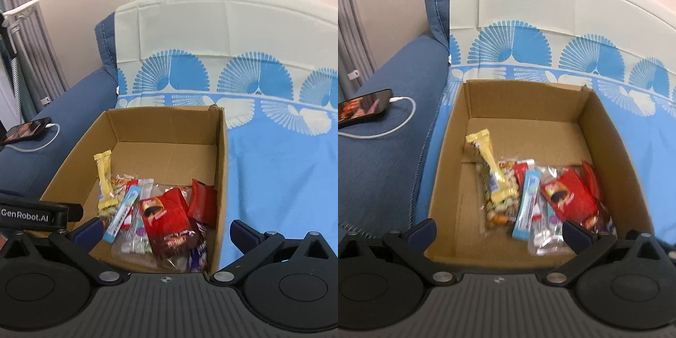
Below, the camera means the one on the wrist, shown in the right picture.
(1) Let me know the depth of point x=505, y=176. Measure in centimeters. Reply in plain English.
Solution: The camera is separated from point x=505, y=176 by 31.9 centimeters.
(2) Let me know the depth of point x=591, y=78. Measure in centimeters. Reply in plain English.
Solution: The camera is separated from point x=591, y=78 by 57.3 centimeters.
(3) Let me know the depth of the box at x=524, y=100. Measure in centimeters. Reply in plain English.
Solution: The camera is separated from the box at x=524, y=100 by 39.7 centimeters.
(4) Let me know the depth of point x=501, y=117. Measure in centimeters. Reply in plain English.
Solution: The camera is separated from point x=501, y=117 by 43.3 centimeters.
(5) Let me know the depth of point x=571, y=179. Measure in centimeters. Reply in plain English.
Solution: The camera is separated from point x=571, y=179 by 30.7 centimeters.
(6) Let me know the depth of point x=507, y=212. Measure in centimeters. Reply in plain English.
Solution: The camera is separated from point x=507, y=212 by 28.4 centimeters.
